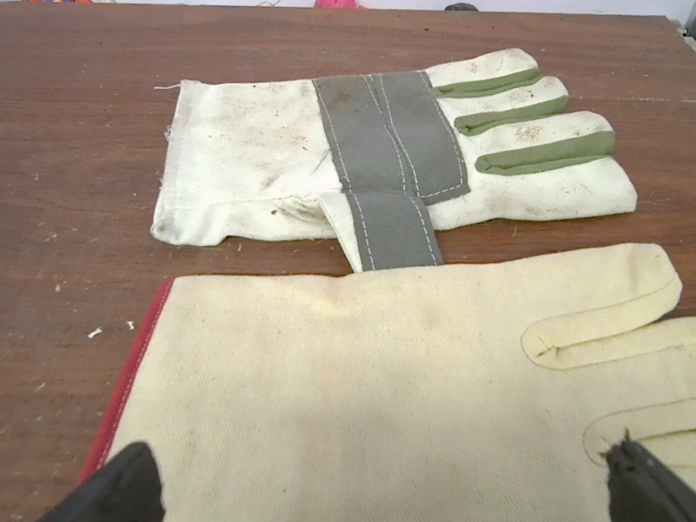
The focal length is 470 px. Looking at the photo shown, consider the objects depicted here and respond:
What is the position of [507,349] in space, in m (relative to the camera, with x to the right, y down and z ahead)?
(0.063, 0.031, 0.182)

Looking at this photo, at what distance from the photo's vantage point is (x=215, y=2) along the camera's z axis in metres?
0.398

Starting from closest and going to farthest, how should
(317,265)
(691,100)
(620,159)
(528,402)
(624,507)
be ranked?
(624,507) → (528,402) → (317,265) → (620,159) → (691,100)

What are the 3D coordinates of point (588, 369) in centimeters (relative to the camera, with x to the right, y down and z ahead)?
(9.1, 3.7, 17.5)

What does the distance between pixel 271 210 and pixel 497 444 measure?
142 millimetres

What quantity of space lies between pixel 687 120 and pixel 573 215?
13.7cm

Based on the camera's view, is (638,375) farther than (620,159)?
No

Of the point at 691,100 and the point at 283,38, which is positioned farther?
the point at 283,38

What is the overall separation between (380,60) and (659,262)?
233 mm

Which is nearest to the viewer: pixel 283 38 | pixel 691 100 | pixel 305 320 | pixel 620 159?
pixel 305 320

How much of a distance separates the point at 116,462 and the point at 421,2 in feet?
1.283

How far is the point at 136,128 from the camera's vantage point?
11.63 inches

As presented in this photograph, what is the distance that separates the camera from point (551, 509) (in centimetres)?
14.8

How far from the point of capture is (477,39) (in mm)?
355

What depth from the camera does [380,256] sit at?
0.706 ft

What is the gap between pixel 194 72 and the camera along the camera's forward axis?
1.097 feet

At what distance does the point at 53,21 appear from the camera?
390mm

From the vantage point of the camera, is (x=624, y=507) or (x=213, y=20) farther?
(x=213, y=20)

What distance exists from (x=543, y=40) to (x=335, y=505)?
0.350 meters

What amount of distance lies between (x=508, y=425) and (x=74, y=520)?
130 millimetres

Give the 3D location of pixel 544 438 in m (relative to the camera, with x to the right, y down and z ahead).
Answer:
(0.068, 0.055, 0.161)

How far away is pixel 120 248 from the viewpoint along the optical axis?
238 millimetres

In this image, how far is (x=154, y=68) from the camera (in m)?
0.340
